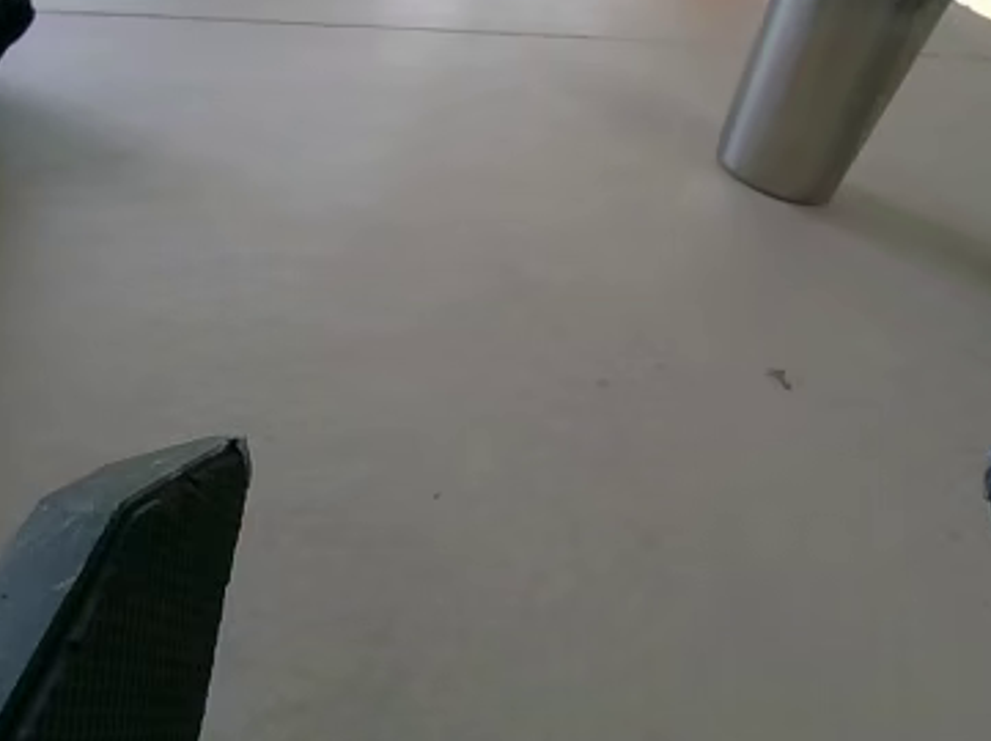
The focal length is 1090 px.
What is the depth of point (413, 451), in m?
0.220
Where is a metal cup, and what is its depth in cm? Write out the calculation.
Location: (857, 6)
Edge pixels: (755, 41), (890, 95)
Span in the image = √((890 − 755)² + (95 − 41)²) = 145 px
True span ≈ 5.0 cm
Distance from the camera = focal length × true span / span in the image = 1090 × 5.0 / 145 = 37.6 cm
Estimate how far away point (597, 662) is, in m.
0.190
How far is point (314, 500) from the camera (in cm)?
20.0
